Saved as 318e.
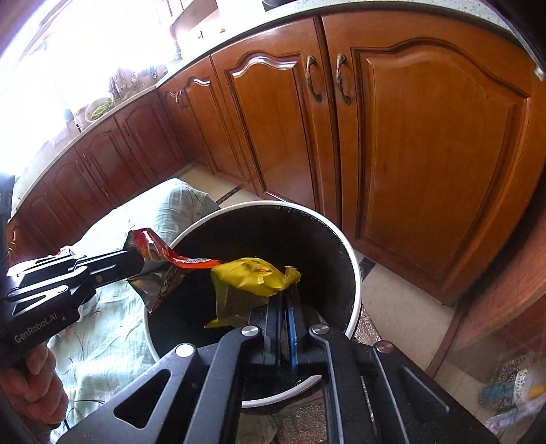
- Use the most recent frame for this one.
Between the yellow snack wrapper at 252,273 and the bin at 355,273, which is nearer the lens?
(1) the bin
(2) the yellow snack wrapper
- 2
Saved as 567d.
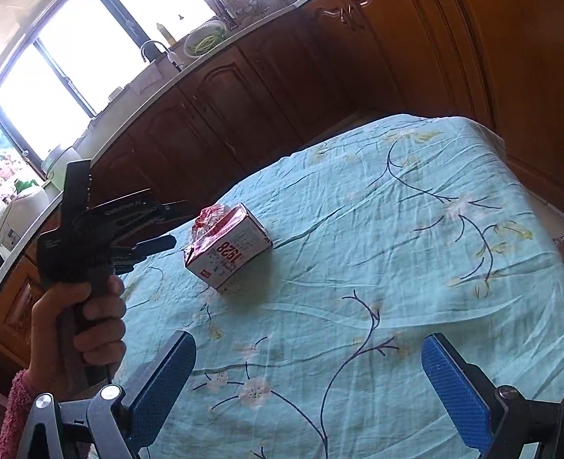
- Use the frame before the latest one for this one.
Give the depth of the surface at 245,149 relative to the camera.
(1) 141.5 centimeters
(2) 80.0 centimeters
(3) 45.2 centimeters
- 2
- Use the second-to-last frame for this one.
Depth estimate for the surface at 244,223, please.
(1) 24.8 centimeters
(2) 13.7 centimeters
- 1
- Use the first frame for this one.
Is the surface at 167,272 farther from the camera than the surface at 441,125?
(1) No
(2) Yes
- 1
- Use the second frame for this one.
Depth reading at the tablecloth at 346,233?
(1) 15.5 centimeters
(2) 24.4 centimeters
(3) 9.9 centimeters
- 2
